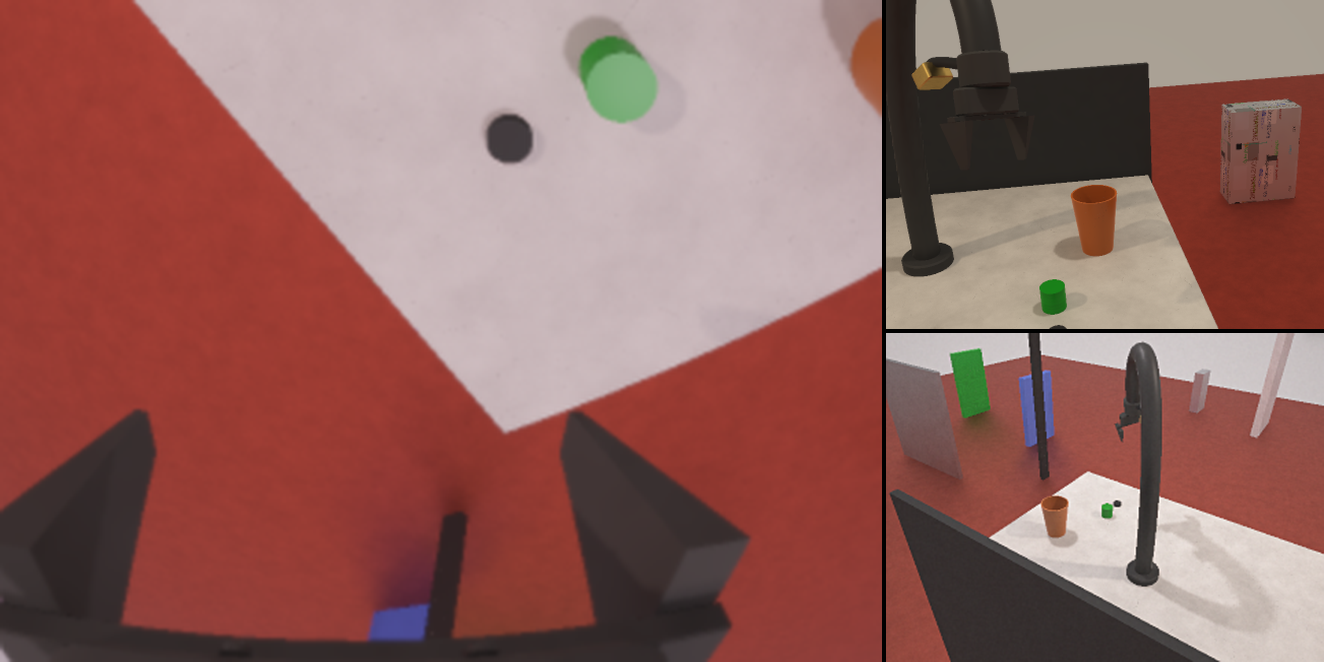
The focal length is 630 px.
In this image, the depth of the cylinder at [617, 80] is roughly 0.30 m.
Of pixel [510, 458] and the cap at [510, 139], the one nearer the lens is the cap at [510, 139].
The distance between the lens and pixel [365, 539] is 2.02 m.
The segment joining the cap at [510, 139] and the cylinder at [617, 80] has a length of 0.08 m.
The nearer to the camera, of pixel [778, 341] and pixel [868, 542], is pixel [778, 341].
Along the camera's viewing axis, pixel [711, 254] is 0.41 m out.
